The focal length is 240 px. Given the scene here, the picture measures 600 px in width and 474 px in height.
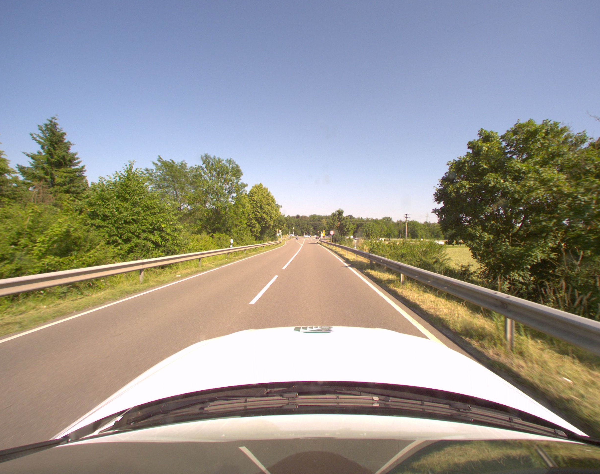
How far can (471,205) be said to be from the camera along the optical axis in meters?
7.98

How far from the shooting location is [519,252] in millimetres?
6736

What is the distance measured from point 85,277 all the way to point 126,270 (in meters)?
1.28

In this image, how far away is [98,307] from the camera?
5.62 metres

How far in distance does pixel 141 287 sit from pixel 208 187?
19.2m

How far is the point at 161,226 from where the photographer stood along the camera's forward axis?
1177 centimetres

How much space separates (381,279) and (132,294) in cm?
745

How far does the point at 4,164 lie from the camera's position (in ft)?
50.0

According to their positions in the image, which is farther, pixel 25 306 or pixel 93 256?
pixel 93 256

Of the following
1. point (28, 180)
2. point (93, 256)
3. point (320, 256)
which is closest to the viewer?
point (93, 256)

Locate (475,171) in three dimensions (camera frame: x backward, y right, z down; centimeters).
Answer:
(-796, 604, -223)

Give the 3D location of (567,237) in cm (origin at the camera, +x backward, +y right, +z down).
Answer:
(-549, 646, 2)

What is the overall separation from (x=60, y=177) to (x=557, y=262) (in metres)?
41.2

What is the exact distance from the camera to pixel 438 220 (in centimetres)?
1039

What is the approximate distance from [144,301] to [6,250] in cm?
324

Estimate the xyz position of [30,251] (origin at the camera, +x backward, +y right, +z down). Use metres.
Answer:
(-7.15, -7.67, 0.40)

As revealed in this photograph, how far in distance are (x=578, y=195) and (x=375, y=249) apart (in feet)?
60.3

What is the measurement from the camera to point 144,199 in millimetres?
12036

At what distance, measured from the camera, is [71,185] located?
2699cm

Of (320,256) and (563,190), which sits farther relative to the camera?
(320,256)

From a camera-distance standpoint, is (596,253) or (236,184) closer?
(596,253)

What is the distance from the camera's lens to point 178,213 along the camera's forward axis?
46.2 ft

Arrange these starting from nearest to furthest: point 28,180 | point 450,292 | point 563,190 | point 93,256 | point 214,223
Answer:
point 450,292 → point 563,190 → point 93,256 → point 214,223 → point 28,180
